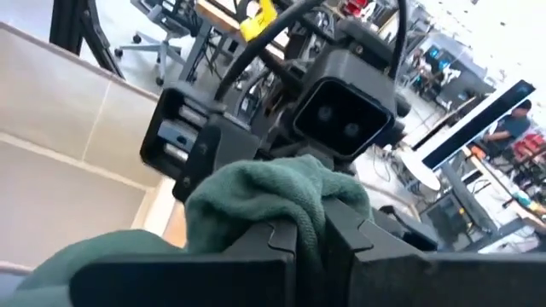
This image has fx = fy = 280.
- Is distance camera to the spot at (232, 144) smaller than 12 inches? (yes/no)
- yes
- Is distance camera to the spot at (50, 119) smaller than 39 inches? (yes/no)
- yes
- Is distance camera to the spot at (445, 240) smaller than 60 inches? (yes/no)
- no
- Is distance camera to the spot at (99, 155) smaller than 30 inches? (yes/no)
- yes
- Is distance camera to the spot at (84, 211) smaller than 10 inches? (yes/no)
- no
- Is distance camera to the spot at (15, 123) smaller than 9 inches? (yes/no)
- no
